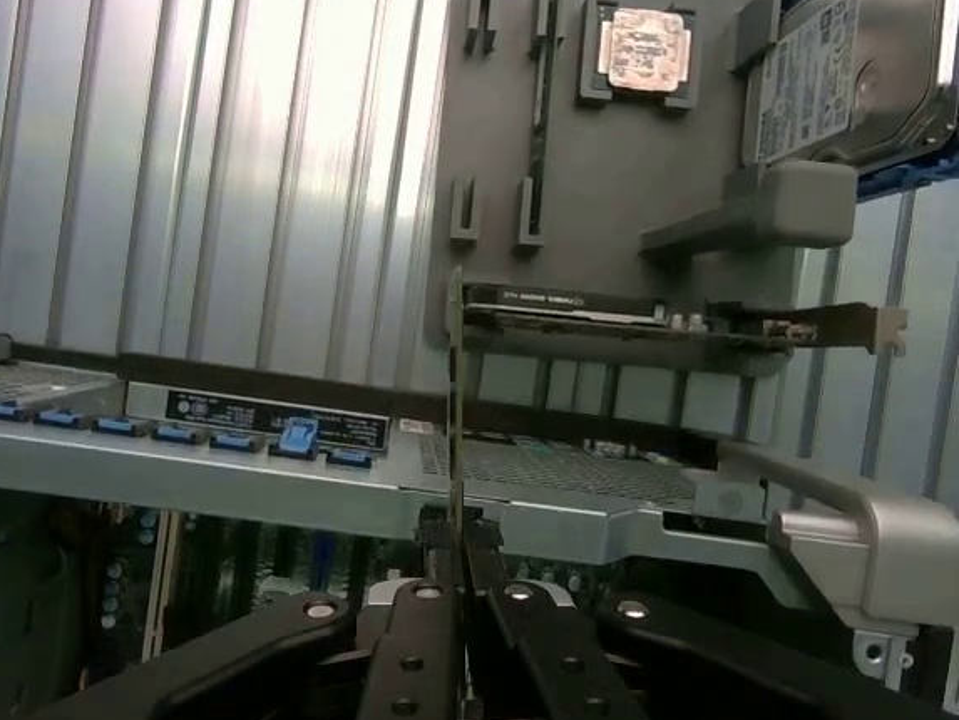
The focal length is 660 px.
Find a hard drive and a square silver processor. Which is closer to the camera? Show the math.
Hard drive: pixel (852, 89), depth ≈ 27.2 cm
Square silver processor: pixel (645, 52), depth ≈ 35.4 cm
Depths: 27.2 < 35.4
Closer to the camera: hard drive
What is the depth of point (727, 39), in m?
0.369
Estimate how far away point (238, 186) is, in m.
0.369
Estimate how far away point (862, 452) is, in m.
0.385
